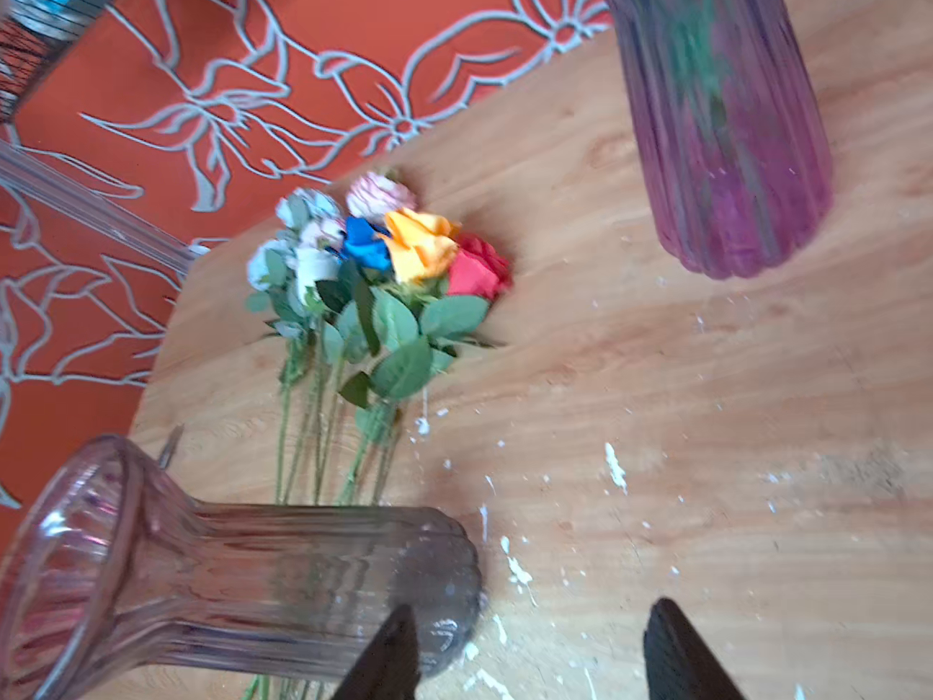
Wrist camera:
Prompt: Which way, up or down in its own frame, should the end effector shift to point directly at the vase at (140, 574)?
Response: down

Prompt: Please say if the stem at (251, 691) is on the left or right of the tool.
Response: left

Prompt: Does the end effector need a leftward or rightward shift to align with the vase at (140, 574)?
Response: left

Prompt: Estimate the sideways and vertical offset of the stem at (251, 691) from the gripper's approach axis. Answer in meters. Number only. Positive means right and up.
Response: (-0.226, -0.322)

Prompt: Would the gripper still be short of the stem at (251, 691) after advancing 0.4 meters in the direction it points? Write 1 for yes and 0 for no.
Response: 0

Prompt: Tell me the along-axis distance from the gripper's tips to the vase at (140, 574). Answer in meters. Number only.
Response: 0.056

